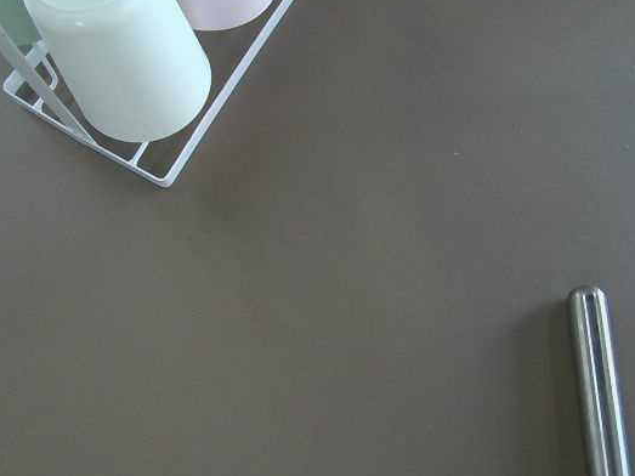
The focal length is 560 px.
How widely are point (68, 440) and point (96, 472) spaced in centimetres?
2.7

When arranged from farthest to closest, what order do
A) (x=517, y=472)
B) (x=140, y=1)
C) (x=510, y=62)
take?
(x=510, y=62) → (x=517, y=472) → (x=140, y=1)

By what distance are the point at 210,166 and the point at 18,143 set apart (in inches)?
5.33

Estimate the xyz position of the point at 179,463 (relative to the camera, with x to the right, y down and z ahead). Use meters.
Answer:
(-0.087, 0.141, 0.351)

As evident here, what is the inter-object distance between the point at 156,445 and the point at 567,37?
415mm

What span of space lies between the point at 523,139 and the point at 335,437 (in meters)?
0.248

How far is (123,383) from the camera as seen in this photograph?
36.1 centimetres

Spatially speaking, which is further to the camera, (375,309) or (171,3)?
(375,309)

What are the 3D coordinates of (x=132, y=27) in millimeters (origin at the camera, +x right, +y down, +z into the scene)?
(-81, -92, 247)

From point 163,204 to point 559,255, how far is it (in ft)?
0.906

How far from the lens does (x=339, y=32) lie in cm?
42.5

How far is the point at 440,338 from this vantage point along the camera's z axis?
14.85 inches

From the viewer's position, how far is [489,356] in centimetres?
37.6

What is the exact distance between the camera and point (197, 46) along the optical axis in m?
0.299

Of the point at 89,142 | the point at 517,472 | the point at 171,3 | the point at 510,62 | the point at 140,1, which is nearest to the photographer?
the point at 140,1

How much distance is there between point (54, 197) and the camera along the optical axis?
38.6 cm

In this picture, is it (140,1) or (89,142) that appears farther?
(89,142)

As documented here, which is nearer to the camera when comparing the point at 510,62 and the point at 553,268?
the point at 553,268

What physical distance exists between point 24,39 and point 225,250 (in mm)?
171

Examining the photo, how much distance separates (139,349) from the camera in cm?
36.6

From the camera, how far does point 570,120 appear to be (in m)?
0.418

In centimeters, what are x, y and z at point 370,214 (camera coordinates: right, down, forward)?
(3.7, -1.6, 39.5)

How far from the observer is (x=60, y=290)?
37.2 cm
